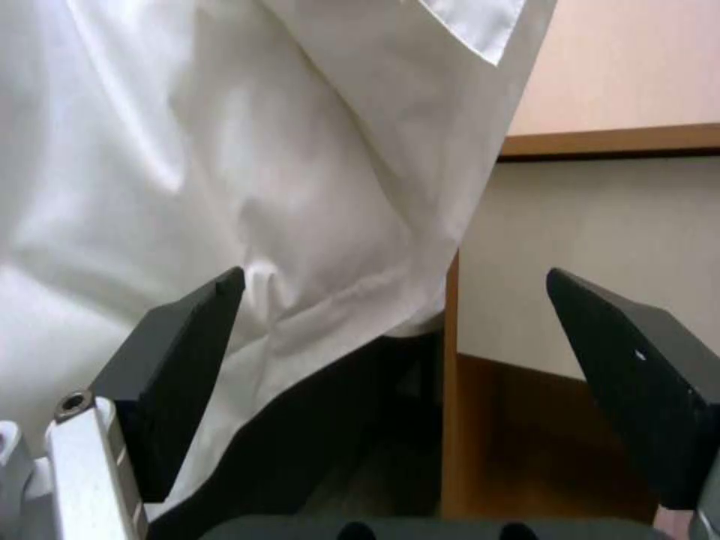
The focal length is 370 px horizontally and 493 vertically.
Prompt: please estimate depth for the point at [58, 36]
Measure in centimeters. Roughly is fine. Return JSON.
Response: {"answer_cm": 12}

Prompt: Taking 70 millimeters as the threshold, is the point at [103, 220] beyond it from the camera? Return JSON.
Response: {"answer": true}

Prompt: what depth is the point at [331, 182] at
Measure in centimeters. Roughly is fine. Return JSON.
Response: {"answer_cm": 20}

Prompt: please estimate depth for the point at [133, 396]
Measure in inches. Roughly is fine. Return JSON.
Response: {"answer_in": 3}

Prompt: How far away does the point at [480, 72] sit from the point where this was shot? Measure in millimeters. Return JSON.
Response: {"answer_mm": 212}

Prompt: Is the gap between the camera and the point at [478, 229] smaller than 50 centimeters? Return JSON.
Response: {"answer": true}

